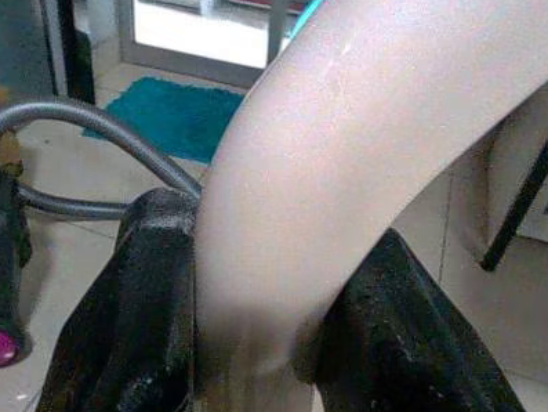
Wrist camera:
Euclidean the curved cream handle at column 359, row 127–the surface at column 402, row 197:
1.1 cm
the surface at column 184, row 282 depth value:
6.7 cm
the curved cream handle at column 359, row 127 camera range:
5.8 cm
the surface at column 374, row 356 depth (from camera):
6.3 cm
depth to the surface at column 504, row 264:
119.5 cm
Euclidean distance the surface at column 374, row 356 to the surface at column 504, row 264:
122.2 cm
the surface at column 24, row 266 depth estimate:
100.8 cm
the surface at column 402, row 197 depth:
6.4 cm
